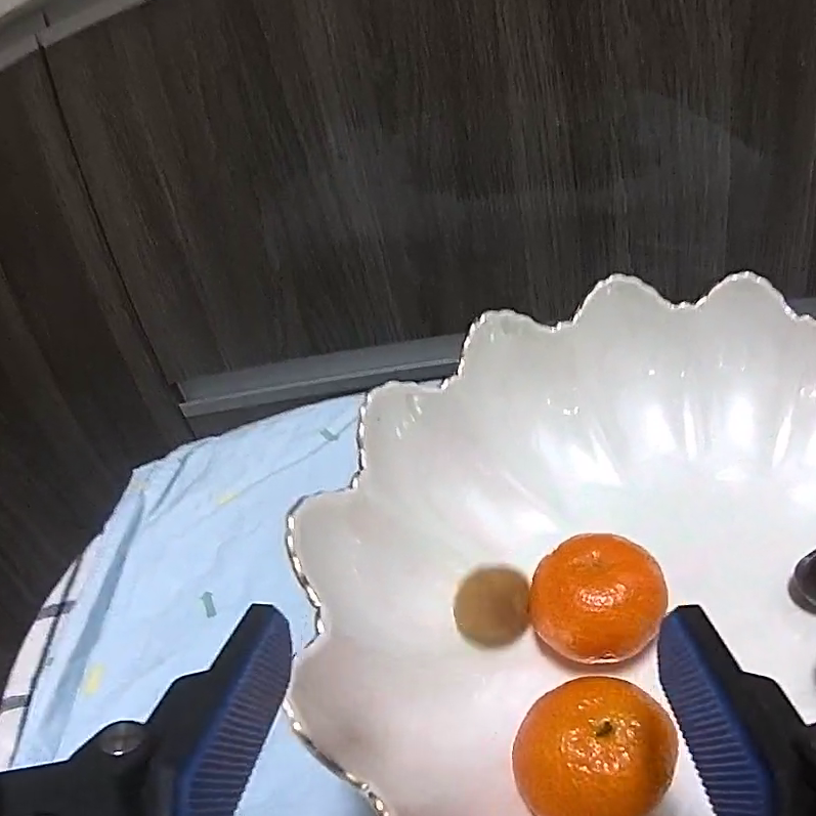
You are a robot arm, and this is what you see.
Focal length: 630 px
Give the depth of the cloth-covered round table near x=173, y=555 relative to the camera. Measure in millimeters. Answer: Its depth is about 275mm.
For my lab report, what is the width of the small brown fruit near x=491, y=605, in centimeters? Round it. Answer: That'd be about 3cm.
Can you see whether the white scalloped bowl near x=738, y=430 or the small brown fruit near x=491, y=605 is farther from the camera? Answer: The white scalloped bowl is deeper.
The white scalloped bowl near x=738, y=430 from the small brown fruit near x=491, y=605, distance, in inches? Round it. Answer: Estimated: 6in.
